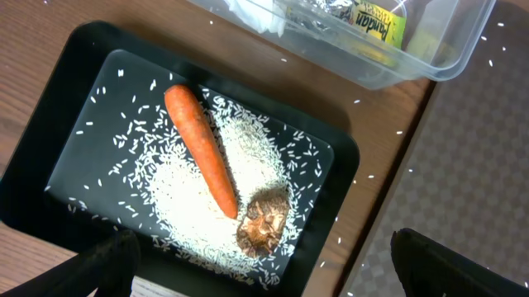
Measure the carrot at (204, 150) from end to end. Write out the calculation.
True size ≈ 13.2 cm
Endpoints: (173, 87), (236, 214)
Size in pixels = √((236 - 173)² + (214 - 87)²) = 142 px
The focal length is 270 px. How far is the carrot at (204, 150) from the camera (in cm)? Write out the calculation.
Depth = focal length × true size / size in pixels = 270 × 13.2 / 142 = 25.1 cm
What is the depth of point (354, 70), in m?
0.26
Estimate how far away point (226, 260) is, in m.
0.27
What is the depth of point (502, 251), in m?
0.30
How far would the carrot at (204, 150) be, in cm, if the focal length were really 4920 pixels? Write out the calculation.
Depth = focal length × true size / size in pixels = 4920 × 13.2 / 142 = 457.4 cm
